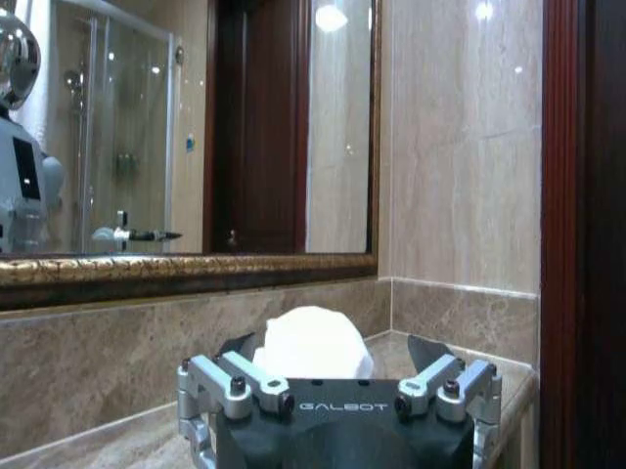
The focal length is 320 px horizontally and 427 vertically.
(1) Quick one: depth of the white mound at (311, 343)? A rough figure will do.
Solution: 497mm.
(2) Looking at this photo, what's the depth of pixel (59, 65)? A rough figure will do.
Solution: 1838mm.
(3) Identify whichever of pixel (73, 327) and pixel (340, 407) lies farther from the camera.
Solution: Pixel (73, 327).
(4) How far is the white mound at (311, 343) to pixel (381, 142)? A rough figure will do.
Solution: 626mm.
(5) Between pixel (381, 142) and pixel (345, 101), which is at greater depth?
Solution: Pixel (345, 101).
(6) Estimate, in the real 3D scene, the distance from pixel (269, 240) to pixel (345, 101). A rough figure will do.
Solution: 624mm.
